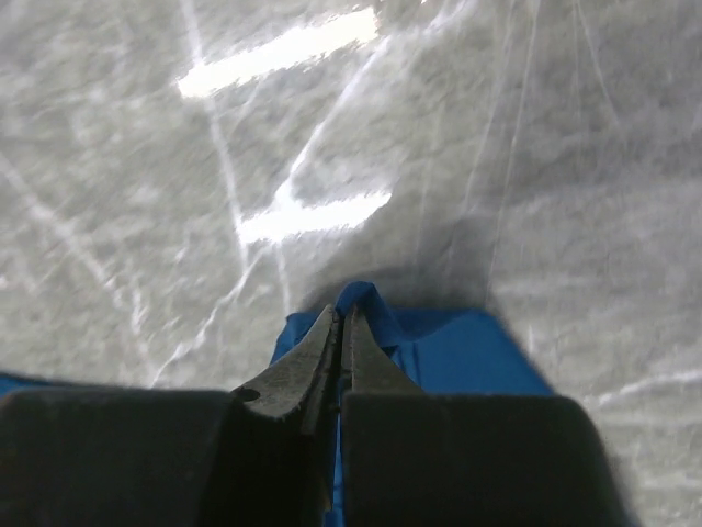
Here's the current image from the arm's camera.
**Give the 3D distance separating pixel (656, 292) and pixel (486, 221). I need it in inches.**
Around 2.9 in.

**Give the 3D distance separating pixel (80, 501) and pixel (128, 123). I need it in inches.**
Around 8.0 in.

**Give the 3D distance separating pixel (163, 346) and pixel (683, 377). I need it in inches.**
Around 11.1 in.

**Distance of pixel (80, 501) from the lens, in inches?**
Around 1.1 in.

